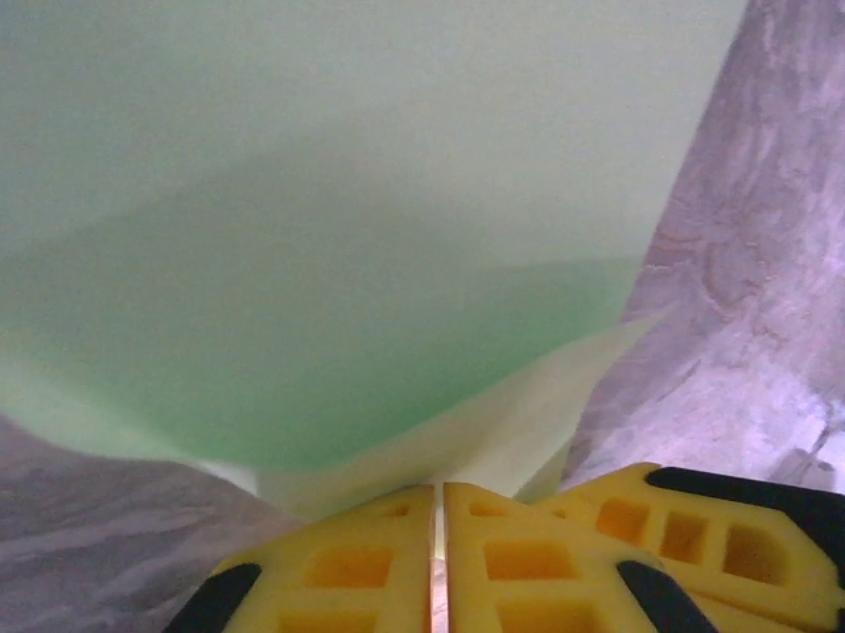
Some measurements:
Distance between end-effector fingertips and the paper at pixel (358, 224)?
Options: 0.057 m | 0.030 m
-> 0.057 m
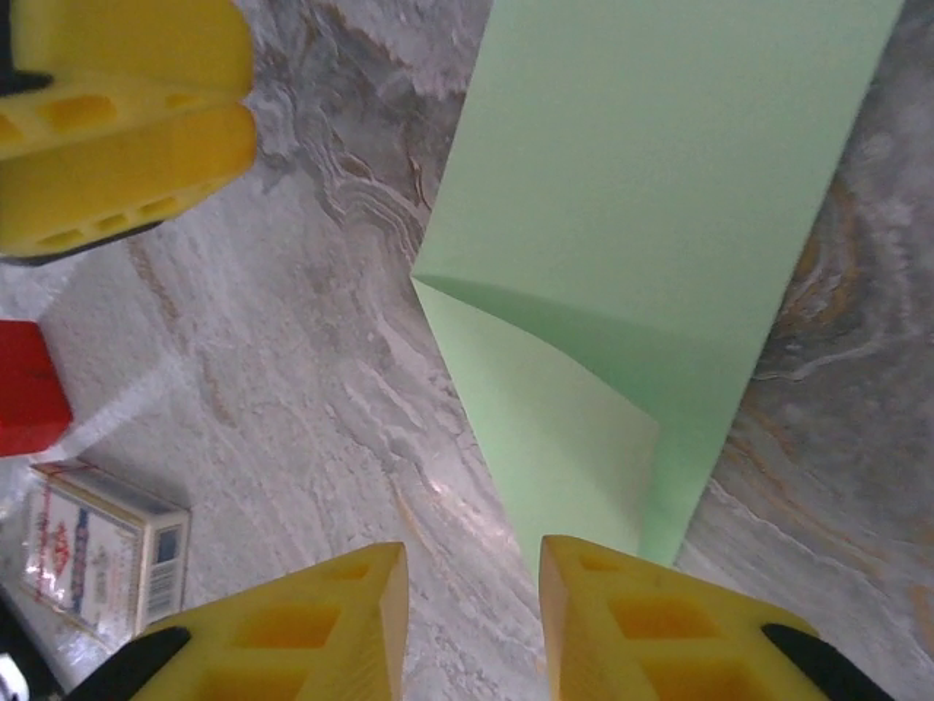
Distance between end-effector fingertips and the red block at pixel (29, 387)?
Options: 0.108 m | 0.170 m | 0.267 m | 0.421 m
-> 0.267 m
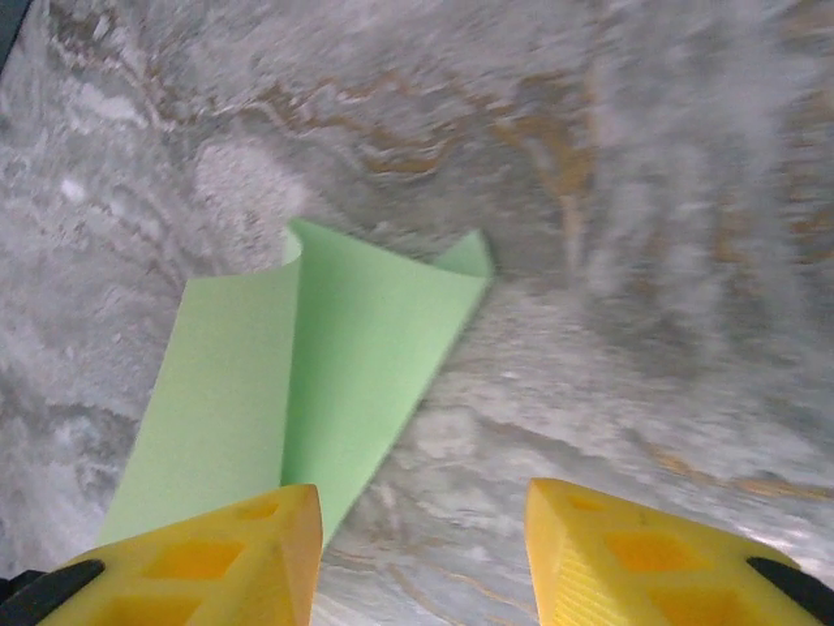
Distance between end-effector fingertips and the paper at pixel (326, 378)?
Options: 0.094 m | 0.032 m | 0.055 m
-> 0.094 m
